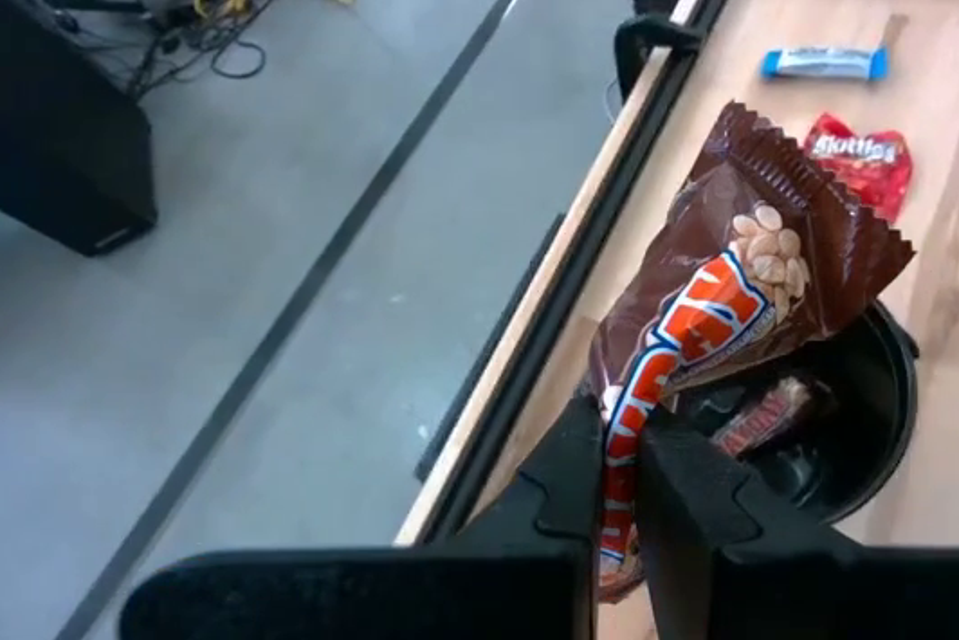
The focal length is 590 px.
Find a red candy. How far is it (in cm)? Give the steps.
Location: (869, 159)
Endpoints: (823, 116), (906, 190)
Apparent span = √((906 - 823)² + (190 - 116)²) = 111 px
True span ≈ 8.1 cm
Distance from the camera = focal length × true span / apparent span = 590 × 8.1 / 111 = 43.1 cm
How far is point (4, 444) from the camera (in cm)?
169.6
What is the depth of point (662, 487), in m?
0.081
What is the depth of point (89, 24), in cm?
253.1
